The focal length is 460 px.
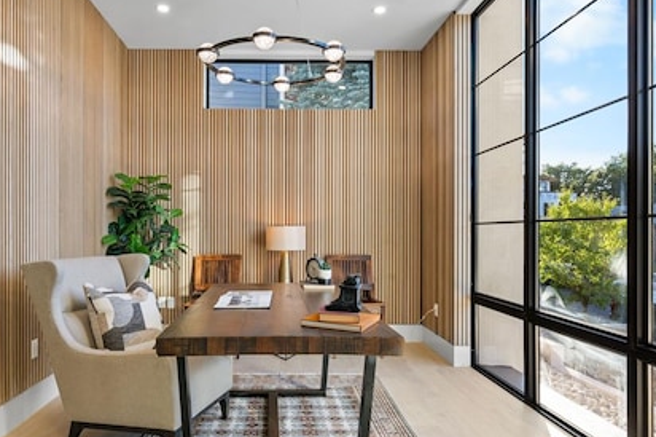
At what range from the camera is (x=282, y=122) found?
4.97 metres

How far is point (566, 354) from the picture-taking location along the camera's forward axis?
2.98 meters

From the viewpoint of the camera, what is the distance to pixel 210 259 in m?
4.78

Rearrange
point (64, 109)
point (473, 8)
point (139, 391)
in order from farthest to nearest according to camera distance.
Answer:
point (473, 8)
point (64, 109)
point (139, 391)

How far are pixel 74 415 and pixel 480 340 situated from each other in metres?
3.19

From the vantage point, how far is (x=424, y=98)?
5035 mm

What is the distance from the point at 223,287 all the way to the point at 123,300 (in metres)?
0.79

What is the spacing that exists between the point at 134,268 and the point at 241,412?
1185mm

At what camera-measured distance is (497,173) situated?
3.93 meters

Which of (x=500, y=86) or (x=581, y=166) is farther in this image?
(x=500, y=86)

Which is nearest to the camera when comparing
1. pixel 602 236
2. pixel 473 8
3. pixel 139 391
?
pixel 139 391

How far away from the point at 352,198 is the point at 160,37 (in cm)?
259

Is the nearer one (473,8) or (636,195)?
(636,195)

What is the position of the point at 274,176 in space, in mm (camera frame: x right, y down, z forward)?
(-599, -458, 4955)

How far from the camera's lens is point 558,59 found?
3075 mm

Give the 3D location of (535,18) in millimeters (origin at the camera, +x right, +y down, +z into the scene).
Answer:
(1395, -1365, 3308)

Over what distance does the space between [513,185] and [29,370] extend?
3.58 meters

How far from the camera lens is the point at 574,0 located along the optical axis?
2.92 meters

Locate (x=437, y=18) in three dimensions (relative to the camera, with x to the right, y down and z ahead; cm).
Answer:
(98, -184, 435)

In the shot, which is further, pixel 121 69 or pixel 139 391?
pixel 121 69

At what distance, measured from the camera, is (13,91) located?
261cm

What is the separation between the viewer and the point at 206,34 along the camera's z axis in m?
4.47

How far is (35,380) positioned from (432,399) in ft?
8.70
